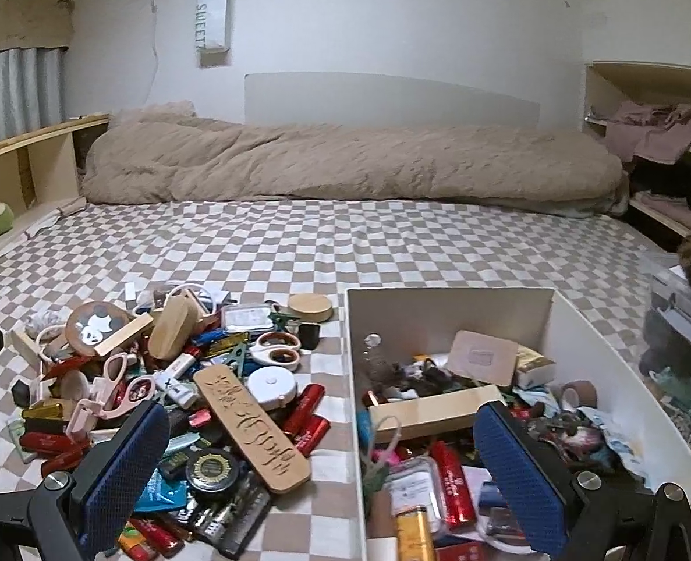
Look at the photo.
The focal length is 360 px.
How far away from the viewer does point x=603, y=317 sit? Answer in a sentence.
The distance between the lens and point x=603, y=317 is 52.6 centimetres.
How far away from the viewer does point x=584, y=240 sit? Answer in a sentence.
The distance between the lens and point x=584, y=240 is 84.4 centimetres.
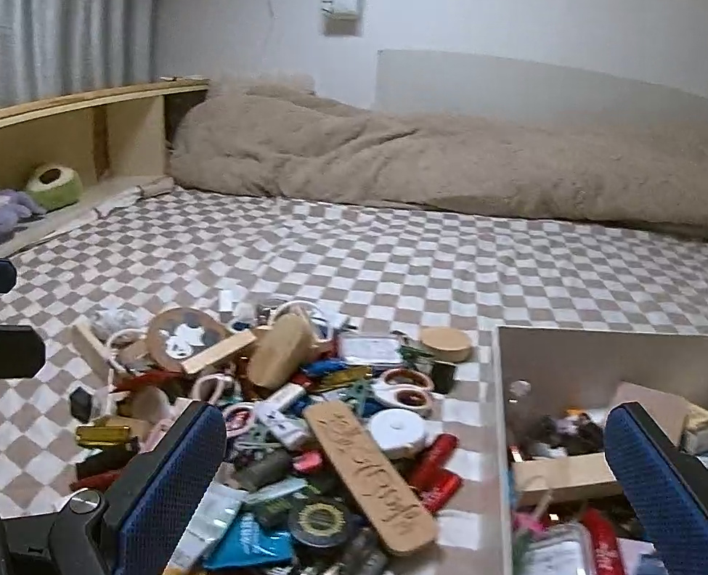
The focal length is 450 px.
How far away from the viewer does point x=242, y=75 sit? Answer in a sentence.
The distance between the lens and point x=242, y=75 is 135.7 centimetres.
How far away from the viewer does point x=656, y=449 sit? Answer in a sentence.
The distance between the lens and point x=656, y=449 is 7.5 centimetres.
